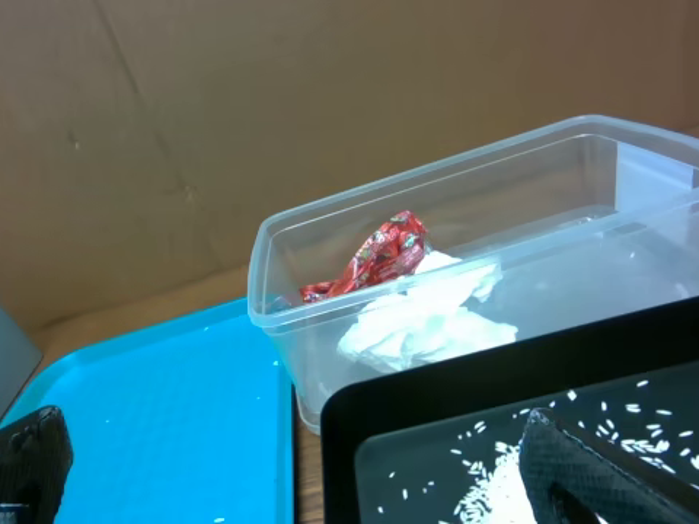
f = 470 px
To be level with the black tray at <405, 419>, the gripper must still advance 6.6 inches.
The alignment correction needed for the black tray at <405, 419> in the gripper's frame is 2.9 inches right and 6.0 inches down.
